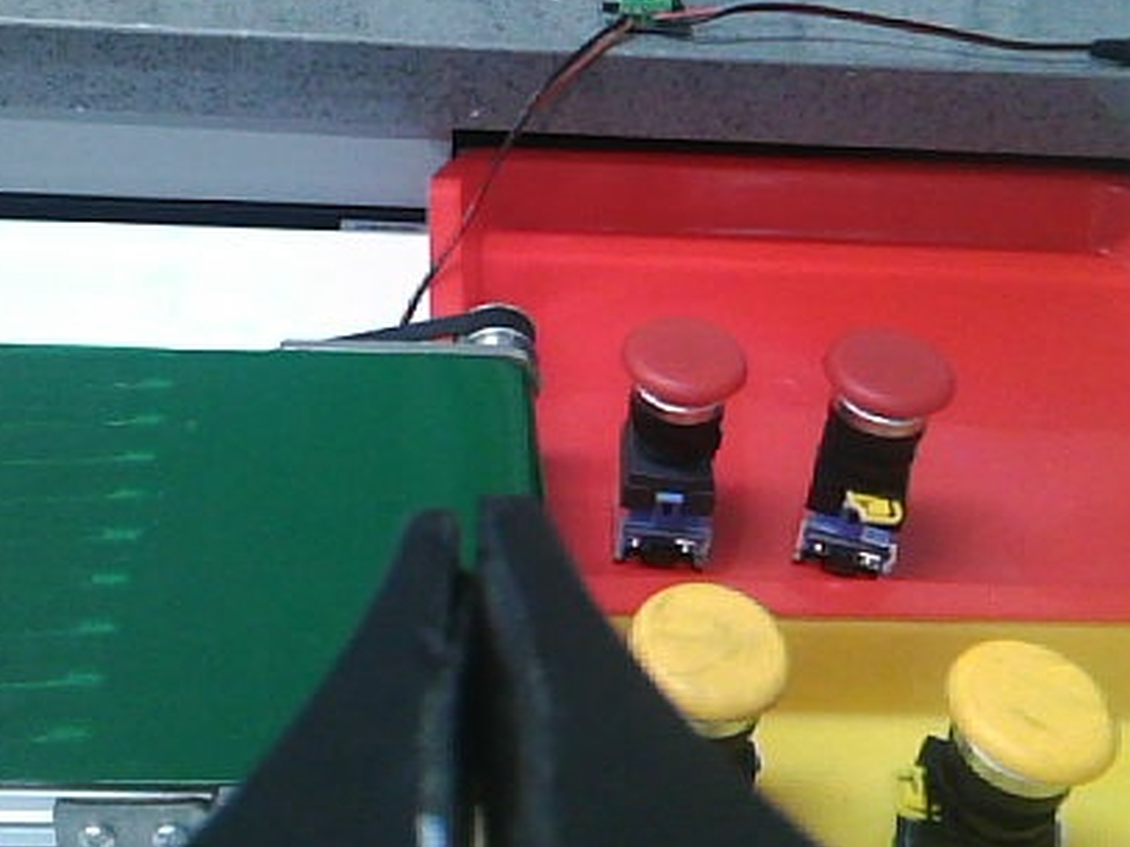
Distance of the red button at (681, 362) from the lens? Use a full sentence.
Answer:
Along the camera's viewing axis, the red button at (681, 362) is 41.0 cm out.
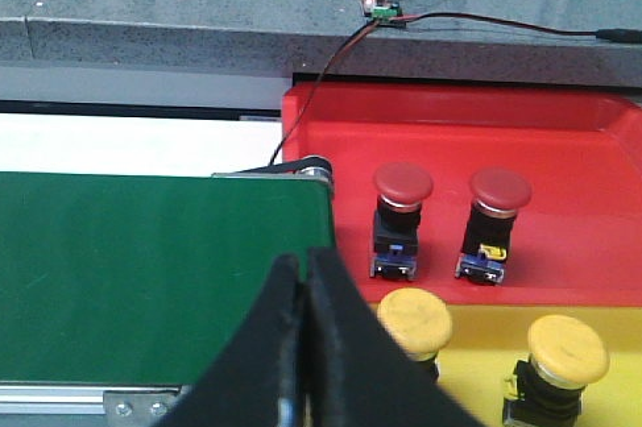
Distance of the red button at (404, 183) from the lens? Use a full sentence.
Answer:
Along the camera's viewing axis, the red button at (404, 183) is 41.0 cm out.
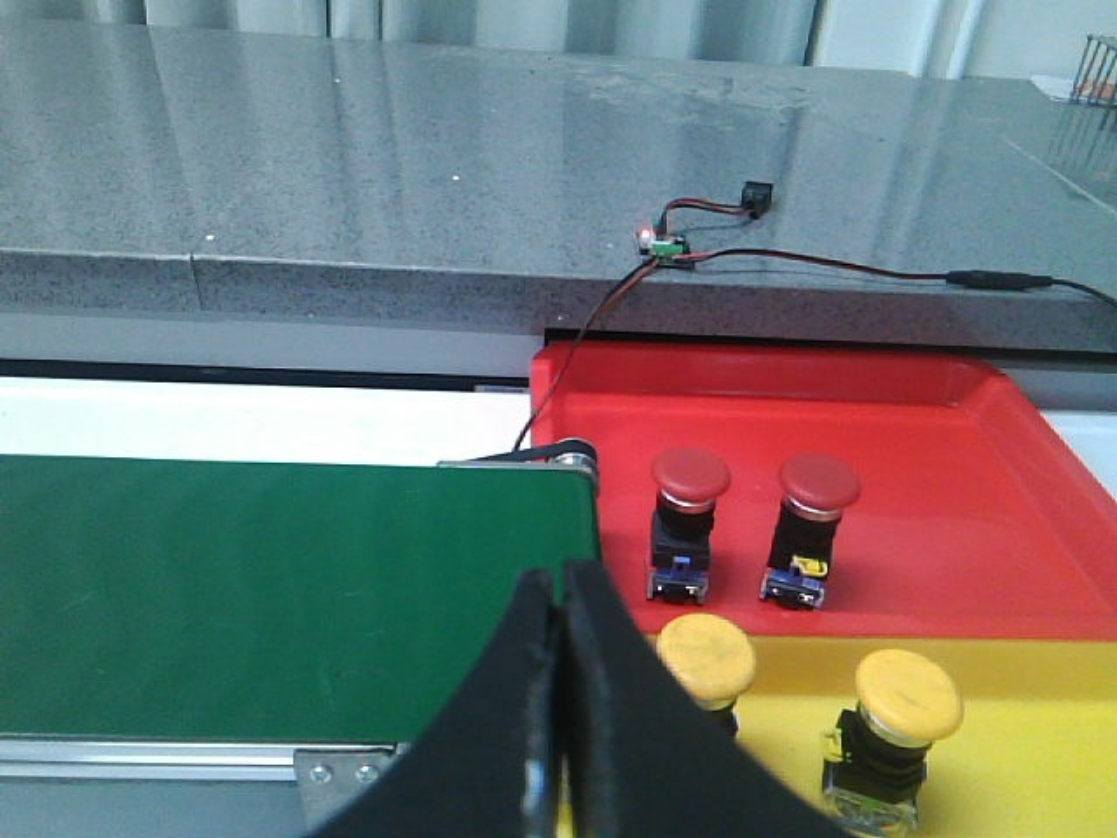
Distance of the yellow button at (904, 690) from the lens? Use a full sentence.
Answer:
Along the camera's viewing axis, the yellow button at (904, 690) is 31.7 cm out.
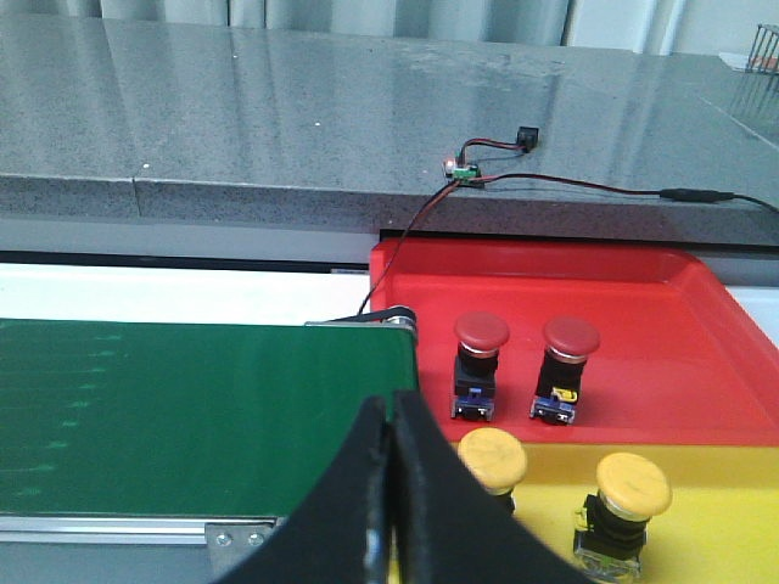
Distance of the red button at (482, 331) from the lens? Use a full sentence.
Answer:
Along the camera's viewing axis, the red button at (482, 331) is 41.0 cm out.
